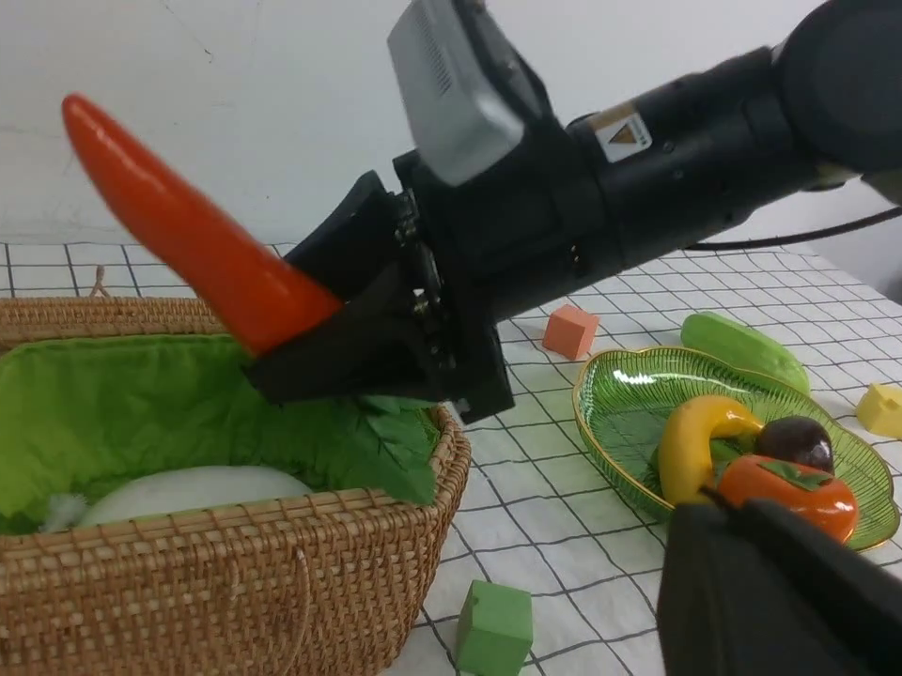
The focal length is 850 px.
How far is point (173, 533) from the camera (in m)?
0.349
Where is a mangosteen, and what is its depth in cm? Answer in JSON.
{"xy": [797, 441], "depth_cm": 62.1}
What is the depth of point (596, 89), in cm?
94.1
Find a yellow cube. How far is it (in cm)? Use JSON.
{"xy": [887, 410], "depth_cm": 77.2}
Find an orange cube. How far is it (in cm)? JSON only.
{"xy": [570, 330], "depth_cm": 78.0}
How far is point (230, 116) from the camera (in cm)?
78.6
